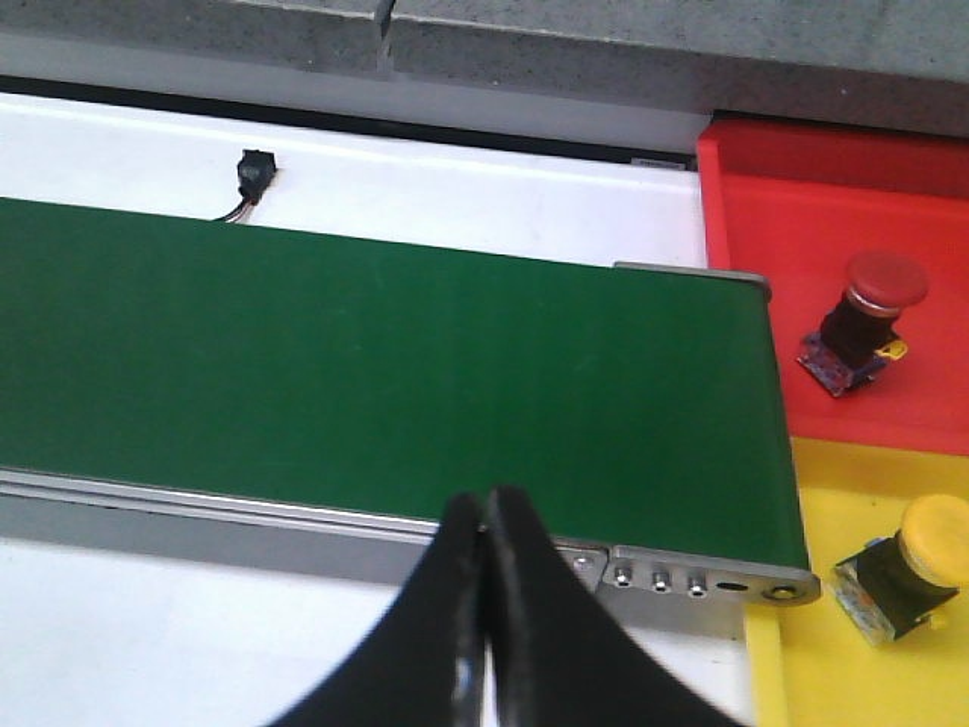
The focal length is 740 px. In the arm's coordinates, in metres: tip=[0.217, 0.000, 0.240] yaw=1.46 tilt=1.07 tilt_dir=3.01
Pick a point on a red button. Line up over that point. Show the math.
Red button: at (886, 279)
Where the gripper would land: below the picture
Error right in the picture ≈ 0.199 m
Error up in the picture ≈ 0.210 m
Picture right, in the arm's axes = (cos(yaw), sin(yaw)) = (cos(1.46), sin(1.46)) = (0.111, 0.994)
Picture up, in the arm's axes = (-sin(yaw), cos(yaw)) = (-0.994, 0.111)
Move = error right × picture right + error up × picture up = 0.199 × (0.111, 0.994) + 0.210 × (-0.994, 0.111) = (-0.187, 0.221) m
New position = tip + move = (0.217, 0.000) + (-0.187, 0.221) = (0.030, 0.221) m
Distance to move = √((-0.187)² + 0.221²) = 0.289 m
Lined up before moving (within 0.02 m)? 0.289 ≥ 0.02, so no
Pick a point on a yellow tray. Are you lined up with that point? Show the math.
Yellow tray: at (819, 674)
Where the gripper would land: below the picture
Error right in the picture ≈ 0.148 m
Error up in the picture ≈ 0.051 m
Picture right, in the arm's axes = (cos(yaw), sin(yaw)) = (cos(1.46), sin(1.46)) = (0.111, 0.994)
Picture up, in the arm's axes = (-sin(yaw), cos(yaw)) = (-0.994, 0.111)
Move = error right × picture right + error up × picture up = 0.148 × (0.111, 0.994) + 0.051 × (-0.994, 0.111) = (-0.034, 0.153) m
New position = tip + move = (0.217, 0.000) + (-0.034, 0.153) = (0.183, 0.153) m
Distance to move = √((-0.034)² + 0.153²) = 0.157 m
Lined up (within 0.02 m)? 0.157 ≥ 0.02, so no
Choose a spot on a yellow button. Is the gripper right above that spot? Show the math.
Yellow button: at (936, 518)
Where the gripper would land: below the picture
Error right in the picture ≈ 0.178 m
Error up in the picture ≈ 0.086 m
Picture right, in the arm's axes = (cos(yaw), sin(yaw)) = (cos(1.46), sin(1.46)) = (0.111, 0.994)
Picture up, in the arm's axes = (-sin(yaw), cos(yaw)) = (-0.994, 0.111)
Move = error right × picture right + error up × picture up = 0.178 × (0.111, 0.994) + 0.086 × (-0.994, 0.111) = (-0.066, 0.186) m
New position = tip + move = (0.217, 0.000) + (-0.066, 0.186) = (0.151, 0.186) m
Distance to move = √((-0.066)² + 0.186²) = 0.197 m
Lined up (within 0.02 m)? 0.197 ≥ 0.02, so no
